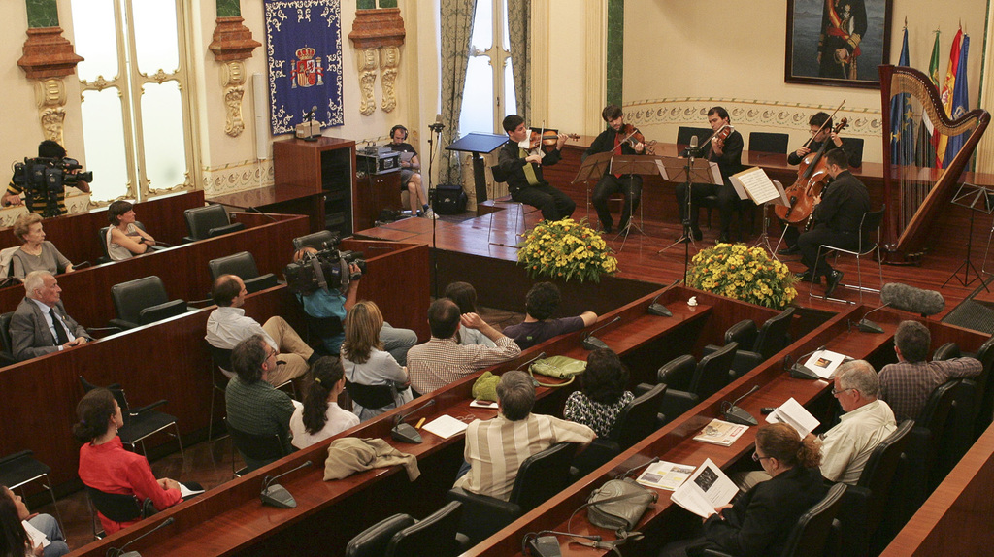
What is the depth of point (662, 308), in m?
6.54
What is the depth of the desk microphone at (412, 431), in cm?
462.9
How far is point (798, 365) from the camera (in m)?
5.44
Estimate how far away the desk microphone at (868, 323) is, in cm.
612.9
